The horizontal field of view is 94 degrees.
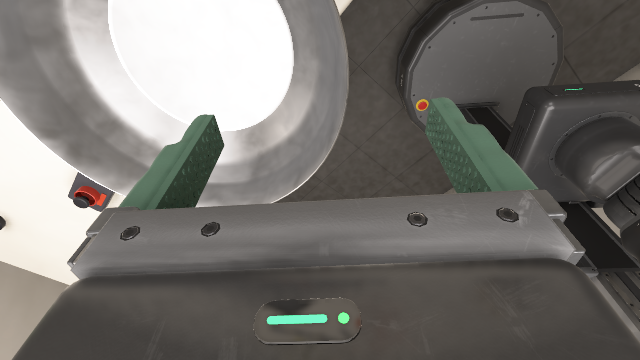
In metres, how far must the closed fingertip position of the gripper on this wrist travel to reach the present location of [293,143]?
0.475

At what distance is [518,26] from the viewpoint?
986 millimetres

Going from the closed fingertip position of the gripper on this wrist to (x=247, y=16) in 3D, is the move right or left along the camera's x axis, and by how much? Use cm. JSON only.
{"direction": "left", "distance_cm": 13.2}

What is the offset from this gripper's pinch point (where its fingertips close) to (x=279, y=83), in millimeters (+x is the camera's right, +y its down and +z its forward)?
(-84, -168, 456)

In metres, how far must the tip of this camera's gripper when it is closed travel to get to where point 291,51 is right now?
0.472

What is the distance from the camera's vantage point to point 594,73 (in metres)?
1.319

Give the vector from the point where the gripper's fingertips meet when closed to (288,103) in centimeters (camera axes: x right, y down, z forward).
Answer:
(-6.7, -13.0, 47.0)

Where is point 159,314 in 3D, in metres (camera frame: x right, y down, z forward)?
(-0.030, 0.026, 0.057)

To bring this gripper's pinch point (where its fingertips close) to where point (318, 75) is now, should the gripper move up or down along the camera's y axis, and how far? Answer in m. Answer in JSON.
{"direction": "up", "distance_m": 0.164}

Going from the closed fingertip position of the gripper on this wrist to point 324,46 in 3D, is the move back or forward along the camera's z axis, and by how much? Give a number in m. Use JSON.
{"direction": "forward", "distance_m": 0.351}

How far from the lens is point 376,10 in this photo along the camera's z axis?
3.893 ft

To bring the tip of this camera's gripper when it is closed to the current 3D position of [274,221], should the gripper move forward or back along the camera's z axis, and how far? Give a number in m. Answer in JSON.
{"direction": "back", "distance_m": 0.086}

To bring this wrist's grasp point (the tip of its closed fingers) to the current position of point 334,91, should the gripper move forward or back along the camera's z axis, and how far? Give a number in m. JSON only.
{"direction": "forward", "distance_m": 0.359}

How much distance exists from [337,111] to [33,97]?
512 mm

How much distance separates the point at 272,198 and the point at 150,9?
1.328ft

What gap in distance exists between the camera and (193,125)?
0.148 metres

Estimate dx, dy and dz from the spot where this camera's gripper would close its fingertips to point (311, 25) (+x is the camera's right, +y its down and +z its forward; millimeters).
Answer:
(-15, -234, 352)

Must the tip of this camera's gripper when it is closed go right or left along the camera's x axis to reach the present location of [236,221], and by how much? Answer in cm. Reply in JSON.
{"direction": "left", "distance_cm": 2.2}

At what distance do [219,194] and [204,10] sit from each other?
0.351 meters

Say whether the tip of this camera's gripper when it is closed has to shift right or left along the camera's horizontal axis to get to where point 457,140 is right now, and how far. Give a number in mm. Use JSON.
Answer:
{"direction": "right", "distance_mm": 54}
